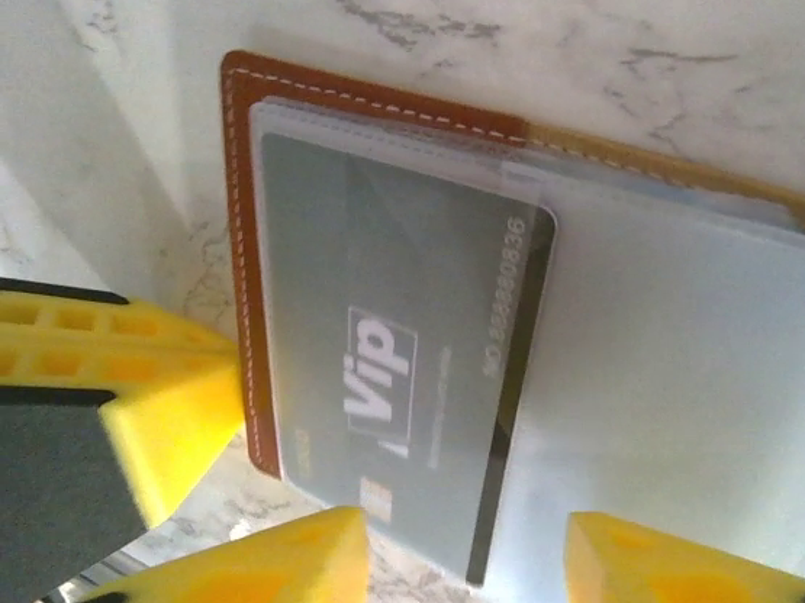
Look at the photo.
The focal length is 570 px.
Should the TCP slide left or right to align with the glossy grey credit card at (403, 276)?
Left
Approach-axis distance from fingertips to the glossy grey credit card, please.
20 millimetres
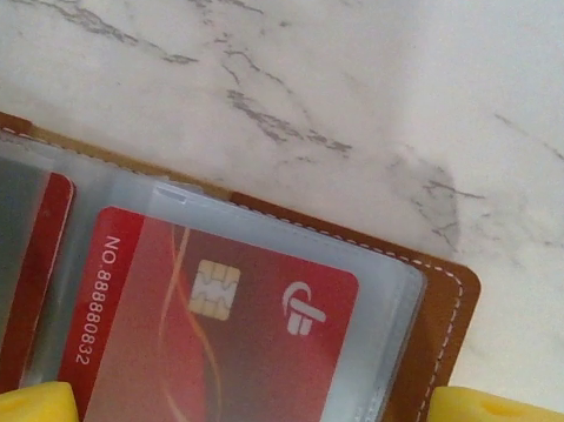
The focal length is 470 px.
Should the TCP slide left or right to align with the red credit card at (201, 397)?
Left
